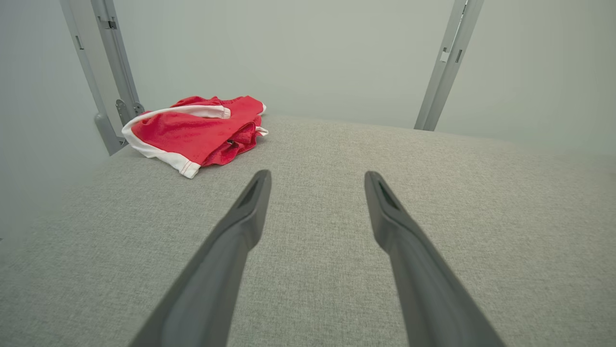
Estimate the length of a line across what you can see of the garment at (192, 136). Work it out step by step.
Physical span ~ 21.9 cm
Opposite edges: (143, 154), (263, 111)
Apparent span = sqrt((263 - 143)**2 + (154 - 111)**2) = 127 px
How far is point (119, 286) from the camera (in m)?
0.180
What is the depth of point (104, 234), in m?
0.217
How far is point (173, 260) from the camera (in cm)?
20.0
